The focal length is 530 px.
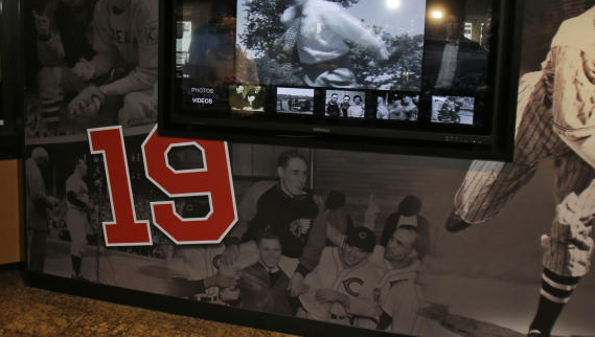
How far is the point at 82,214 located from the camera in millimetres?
3419

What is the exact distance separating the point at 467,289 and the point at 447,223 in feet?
1.20

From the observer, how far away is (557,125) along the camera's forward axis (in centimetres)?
270

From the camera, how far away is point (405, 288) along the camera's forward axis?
2.99 m

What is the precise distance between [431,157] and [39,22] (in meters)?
2.59

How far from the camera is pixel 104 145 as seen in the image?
10.8ft

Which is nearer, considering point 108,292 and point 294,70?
point 294,70

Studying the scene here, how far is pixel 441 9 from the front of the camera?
2.67 meters

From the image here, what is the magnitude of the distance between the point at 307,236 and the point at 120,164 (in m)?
1.25

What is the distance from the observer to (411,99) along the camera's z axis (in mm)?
2779

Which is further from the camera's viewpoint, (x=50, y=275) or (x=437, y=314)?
(x=50, y=275)

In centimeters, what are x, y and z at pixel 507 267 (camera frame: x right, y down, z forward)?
(107, 50, 287)

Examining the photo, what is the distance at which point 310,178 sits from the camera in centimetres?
301

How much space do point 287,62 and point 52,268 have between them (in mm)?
2142

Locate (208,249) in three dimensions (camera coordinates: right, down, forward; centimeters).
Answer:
(-54, 49, 323)

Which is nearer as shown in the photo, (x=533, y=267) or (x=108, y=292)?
(x=533, y=267)

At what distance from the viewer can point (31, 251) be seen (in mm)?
3589

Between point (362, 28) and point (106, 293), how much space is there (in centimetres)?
233

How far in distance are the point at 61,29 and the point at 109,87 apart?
52 cm

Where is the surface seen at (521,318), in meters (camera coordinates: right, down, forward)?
(1.14, 0.77, 2.90)

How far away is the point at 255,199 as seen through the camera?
10.2ft
